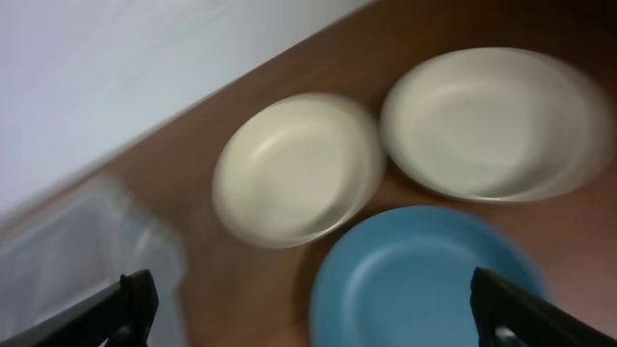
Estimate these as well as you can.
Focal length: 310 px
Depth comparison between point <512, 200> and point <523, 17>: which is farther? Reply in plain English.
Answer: The more distant is point <523, 17>.
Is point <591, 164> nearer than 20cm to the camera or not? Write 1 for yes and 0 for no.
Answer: 0
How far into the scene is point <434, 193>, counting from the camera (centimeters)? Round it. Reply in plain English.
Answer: Point <434, 193> sits about 36cm away.
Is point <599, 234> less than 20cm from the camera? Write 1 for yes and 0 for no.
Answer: 0
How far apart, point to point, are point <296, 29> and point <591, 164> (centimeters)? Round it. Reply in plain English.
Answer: Looks like 45cm.
